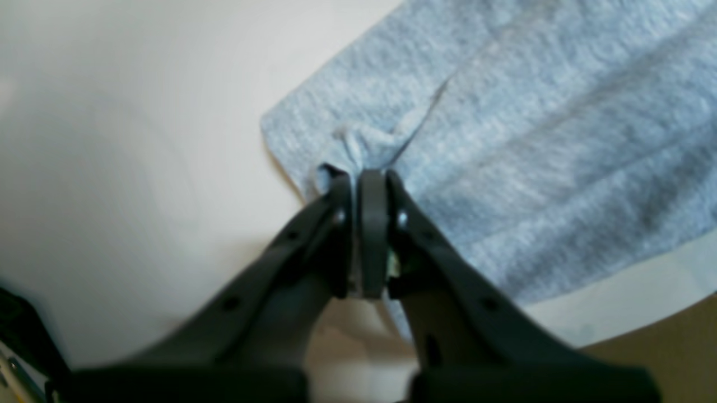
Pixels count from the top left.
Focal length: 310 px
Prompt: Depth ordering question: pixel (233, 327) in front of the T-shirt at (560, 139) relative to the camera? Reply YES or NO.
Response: YES

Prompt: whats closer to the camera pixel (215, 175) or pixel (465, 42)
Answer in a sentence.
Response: That's pixel (465, 42).

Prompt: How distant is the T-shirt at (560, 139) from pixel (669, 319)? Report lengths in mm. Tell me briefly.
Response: About 97 mm.

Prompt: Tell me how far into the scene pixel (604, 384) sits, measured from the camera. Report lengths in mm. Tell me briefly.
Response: Depth: 40 mm.

